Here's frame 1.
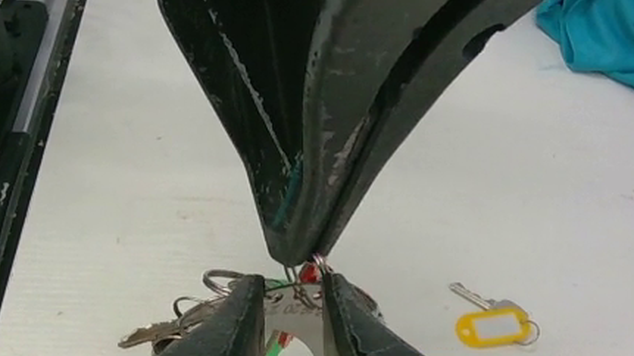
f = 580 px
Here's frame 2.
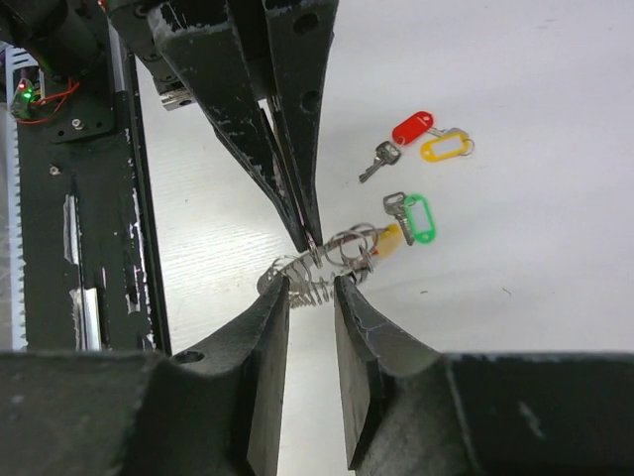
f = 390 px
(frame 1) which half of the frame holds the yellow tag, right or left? right
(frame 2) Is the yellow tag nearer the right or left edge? right
